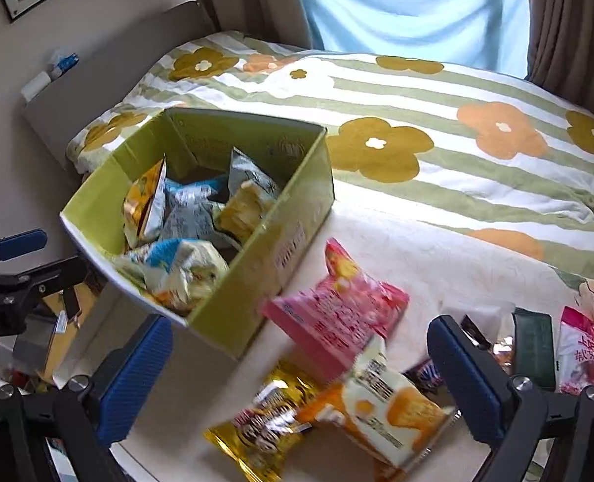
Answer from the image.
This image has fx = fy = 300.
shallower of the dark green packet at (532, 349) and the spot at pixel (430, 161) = the dark green packet at (532, 349)
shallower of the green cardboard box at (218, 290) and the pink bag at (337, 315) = the green cardboard box
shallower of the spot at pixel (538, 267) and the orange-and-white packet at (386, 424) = the orange-and-white packet at (386, 424)
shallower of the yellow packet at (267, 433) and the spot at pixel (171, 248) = the yellow packet at (267, 433)
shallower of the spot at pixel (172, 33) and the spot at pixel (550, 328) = the spot at pixel (550, 328)
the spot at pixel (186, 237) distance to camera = 37.3 centimeters
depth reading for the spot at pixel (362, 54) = 104.5 centimeters
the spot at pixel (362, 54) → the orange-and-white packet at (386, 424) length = 125.2 centimeters
